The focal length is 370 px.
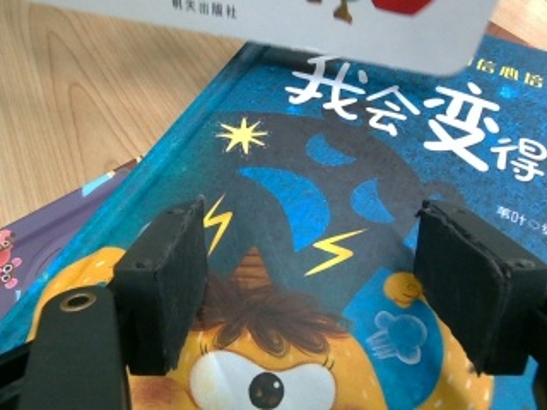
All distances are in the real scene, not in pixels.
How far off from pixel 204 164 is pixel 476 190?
9.0cm

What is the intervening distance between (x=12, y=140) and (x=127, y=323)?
153mm

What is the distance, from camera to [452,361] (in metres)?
0.093

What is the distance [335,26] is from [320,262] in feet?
0.278

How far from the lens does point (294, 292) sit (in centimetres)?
10.3

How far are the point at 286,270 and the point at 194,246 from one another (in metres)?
0.032

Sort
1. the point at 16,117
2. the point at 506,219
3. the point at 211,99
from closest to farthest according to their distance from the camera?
the point at 506,219
the point at 211,99
the point at 16,117

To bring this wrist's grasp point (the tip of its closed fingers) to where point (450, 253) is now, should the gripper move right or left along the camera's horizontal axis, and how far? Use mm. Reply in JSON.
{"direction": "right", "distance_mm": 26}

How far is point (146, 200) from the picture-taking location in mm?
120

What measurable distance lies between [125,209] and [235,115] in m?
0.051

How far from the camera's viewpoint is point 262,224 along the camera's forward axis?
0.114 metres

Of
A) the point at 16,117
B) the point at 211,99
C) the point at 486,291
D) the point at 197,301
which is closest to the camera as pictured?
the point at 486,291

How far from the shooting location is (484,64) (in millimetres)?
150

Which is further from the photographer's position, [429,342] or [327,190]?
[327,190]

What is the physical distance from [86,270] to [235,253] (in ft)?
0.143

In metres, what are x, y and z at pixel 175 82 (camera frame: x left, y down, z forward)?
(0.050, -0.062, 0.190)

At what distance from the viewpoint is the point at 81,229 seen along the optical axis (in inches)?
4.56

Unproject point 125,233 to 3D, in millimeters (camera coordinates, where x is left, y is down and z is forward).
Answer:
(45, 9, 114)

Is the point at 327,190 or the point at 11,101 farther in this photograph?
the point at 11,101

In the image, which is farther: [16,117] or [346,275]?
[16,117]

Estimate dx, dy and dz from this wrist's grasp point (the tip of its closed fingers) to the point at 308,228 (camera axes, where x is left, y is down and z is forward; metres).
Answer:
(0.001, 0.001, 0.001)

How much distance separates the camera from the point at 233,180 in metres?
0.123

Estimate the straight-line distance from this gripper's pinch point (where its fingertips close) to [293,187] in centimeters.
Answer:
1.6

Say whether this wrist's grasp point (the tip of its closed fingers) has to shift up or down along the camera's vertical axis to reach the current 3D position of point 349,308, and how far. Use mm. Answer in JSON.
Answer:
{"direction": "down", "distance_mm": 22}

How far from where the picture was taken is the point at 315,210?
4.57 inches

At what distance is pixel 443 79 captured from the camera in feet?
0.477

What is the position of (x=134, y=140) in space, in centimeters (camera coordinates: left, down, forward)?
(6.3, -2.9, 17.0)
